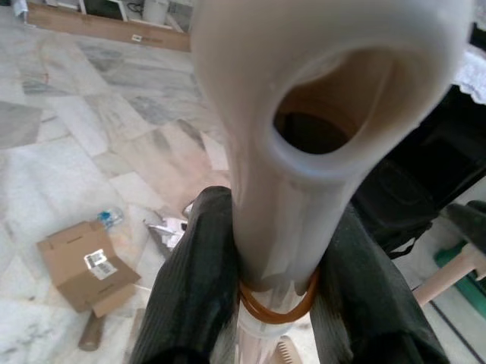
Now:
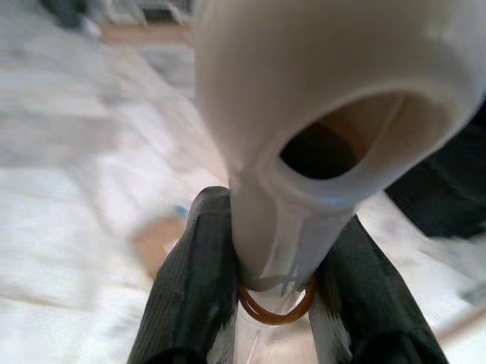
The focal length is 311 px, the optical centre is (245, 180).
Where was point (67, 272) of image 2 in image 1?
out of view
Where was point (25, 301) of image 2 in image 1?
out of view
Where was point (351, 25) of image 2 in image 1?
out of view
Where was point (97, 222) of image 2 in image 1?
out of view
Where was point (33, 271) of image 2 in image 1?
out of view
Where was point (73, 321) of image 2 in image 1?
out of view
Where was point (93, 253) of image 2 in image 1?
out of view
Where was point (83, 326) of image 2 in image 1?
out of view
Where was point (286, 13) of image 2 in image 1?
out of view
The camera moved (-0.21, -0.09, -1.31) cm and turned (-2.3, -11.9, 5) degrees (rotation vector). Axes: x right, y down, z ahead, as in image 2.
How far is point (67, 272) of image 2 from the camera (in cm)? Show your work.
Same point in image 1: out of view, so can't triangulate
Estimated depth ~ 84.0 cm
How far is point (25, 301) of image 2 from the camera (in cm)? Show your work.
Same point in image 1: out of view, so can't triangulate
Estimated depth ~ 78.5 cm
